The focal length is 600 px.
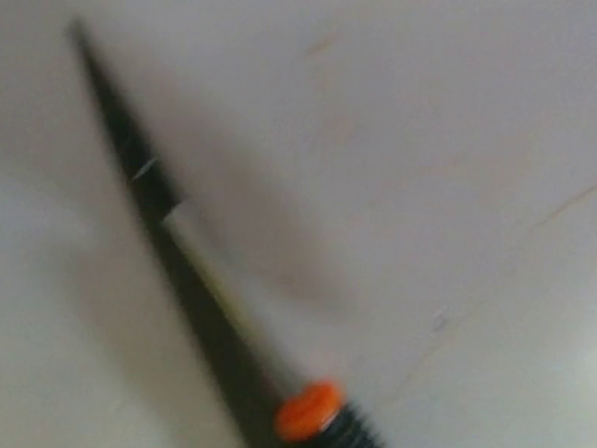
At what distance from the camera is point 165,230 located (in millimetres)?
90

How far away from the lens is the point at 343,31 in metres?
0.09

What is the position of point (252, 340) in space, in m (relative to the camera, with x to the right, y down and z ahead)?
(-0.007, 0.019, 0.094)

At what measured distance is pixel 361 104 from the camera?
89mm

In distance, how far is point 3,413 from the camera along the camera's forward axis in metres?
0.10

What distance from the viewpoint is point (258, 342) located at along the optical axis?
3.71 inches

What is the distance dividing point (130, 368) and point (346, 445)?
1.45 inches

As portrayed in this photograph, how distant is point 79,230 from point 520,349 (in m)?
0.07

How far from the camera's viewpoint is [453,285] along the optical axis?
0.09m

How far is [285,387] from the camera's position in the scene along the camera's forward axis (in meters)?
0.10

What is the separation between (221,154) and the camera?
0.294 feet

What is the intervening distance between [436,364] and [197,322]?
0.04 meters

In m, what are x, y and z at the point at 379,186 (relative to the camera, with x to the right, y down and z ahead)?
(0.012, -0.006, 0.091)

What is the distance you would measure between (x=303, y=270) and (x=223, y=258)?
13 mm

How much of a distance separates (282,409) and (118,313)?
30 mm

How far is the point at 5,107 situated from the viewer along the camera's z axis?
0.09 meters

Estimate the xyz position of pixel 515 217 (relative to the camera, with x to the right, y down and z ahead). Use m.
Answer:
(0.034, -0.001, 0.092)

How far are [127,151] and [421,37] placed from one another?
0.04 m
